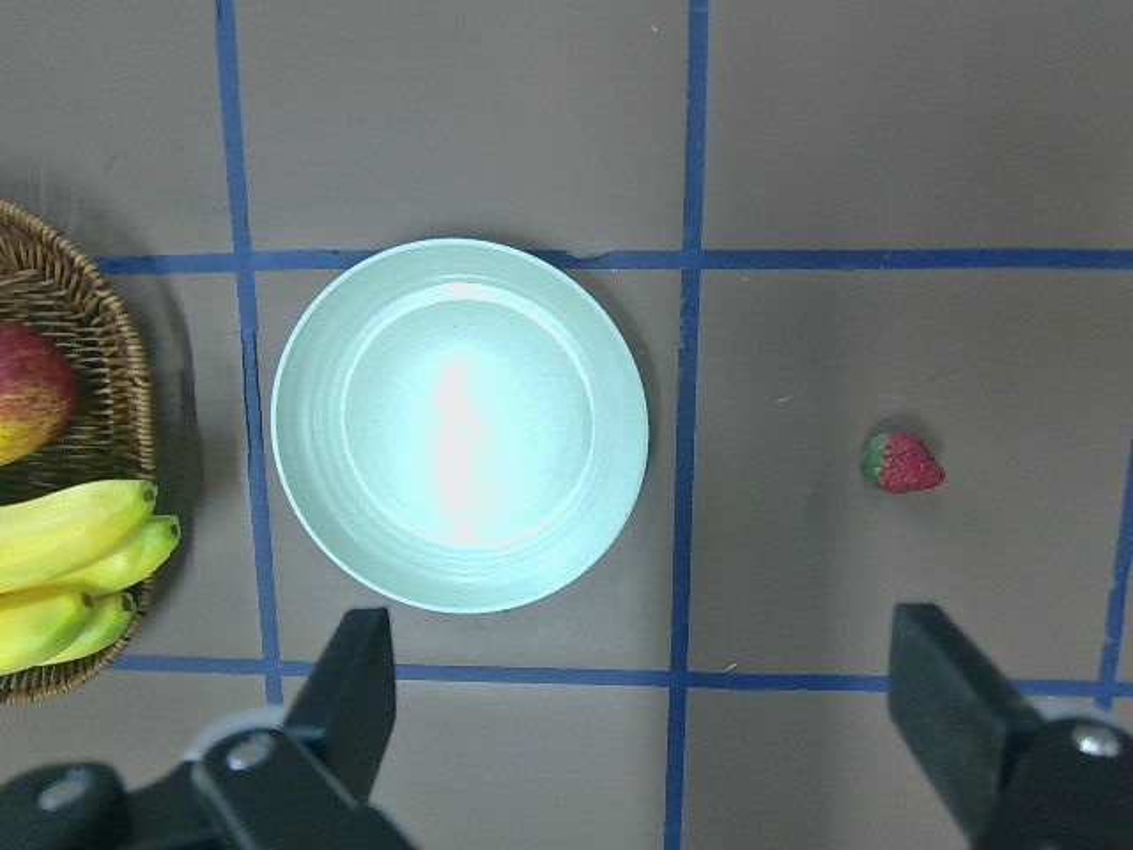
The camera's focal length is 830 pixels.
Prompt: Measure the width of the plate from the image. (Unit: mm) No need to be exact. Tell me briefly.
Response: 195mm or so.

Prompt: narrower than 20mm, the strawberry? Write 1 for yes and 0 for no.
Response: 0

